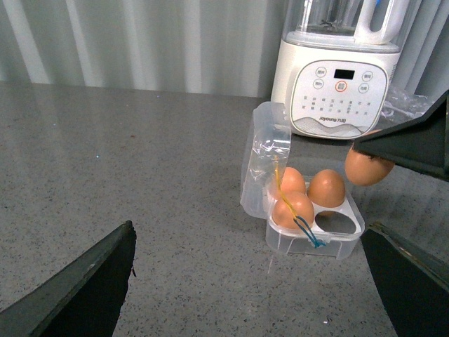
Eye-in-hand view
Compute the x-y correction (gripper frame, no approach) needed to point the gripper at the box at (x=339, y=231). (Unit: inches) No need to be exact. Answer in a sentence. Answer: It's 4in to the right and 5in down.
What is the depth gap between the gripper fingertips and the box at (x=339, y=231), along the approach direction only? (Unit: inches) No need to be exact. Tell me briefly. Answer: The box: 6in.
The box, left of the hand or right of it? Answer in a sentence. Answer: I'd say right.
